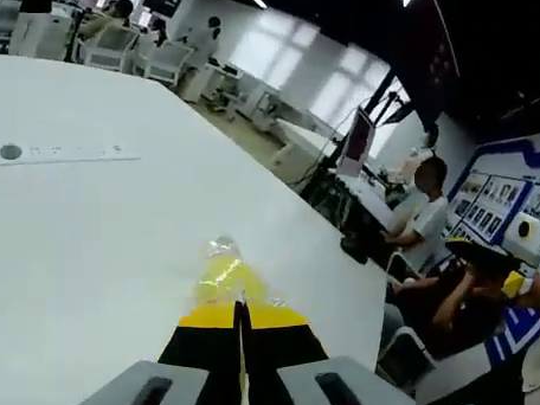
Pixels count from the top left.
- Report the depth value at the point at (94,23). A rough figure will do. Reply in plain English.
- The camera is separated from the point at (94,23) by 5 ft.
- Report the depth value at the point at (185,243). A rough figure will do. Reply in plain English.
- The camera is separated from the point at (185,243) by 1 ft.
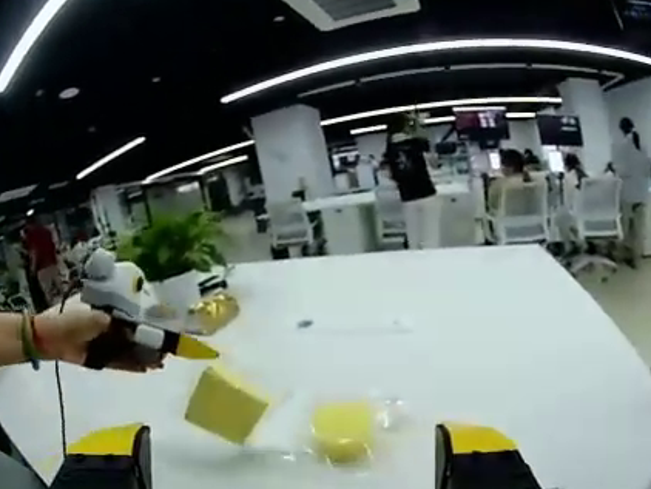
- Report the depth value at the potted green plant located at (175,249). A rough figure will do. Reply in plain English.
- The camera is separated from the potted green plant located at (175,249) by 3 ft.
- Report the depth value at the point at (435,199). A rough figure will do. Reply in plain English.
- The camera is separated from the point at (435,199) by 10 ft.
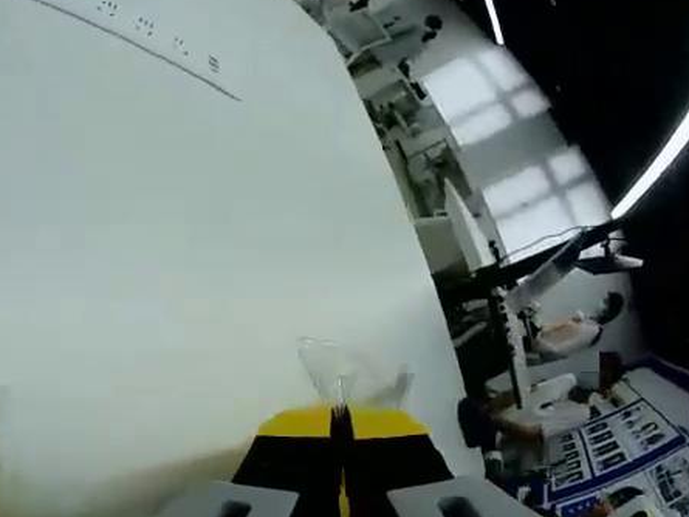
- Report the depth value at the point at (497,232). A rough figure will do. Reply in plain English.
- The camera is separated from the point at (497,232) by 14 ft.
- Report the depth value at the point at (530,143). A rough figure will do. Reply in plain English.
- The camera is separated from the point at (530,143) by 13 ft.
